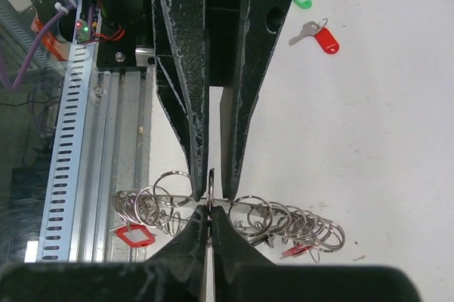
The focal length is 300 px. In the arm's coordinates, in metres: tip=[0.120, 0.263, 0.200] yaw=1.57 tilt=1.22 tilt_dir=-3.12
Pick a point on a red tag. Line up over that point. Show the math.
Red tag: at (131, 235)
Spot straight below the gripper: (220, 249)
Error right in the image ≈ -0.102 m
Error up in the image ≈ 0.015 m
Image right, in the arm's axes = (cos(yaw), sin(yaw)) = (cos(1.57), sin(1.57)) = (0.001, 1.000)
Image up, in the arm's axes = (-sin(yaw), cos(yaw)) = (-1.000, 0.001)
Move = error right × image right + error up × image up = -0.102 × (0.001, 1.000) + 0.015 × (-1.000, 0.001) = (-0.015, -0.102) m
New position = tip + move = (0.120, 0.263) + (-0.015, -0.102) = (0.105, 0.161) m
Length of the move = √((-0.015)² + (-0.102)²) = 0.103 m
Lined up before the move (within 0.02 m)? 0.103 ≥ 0.02, so no
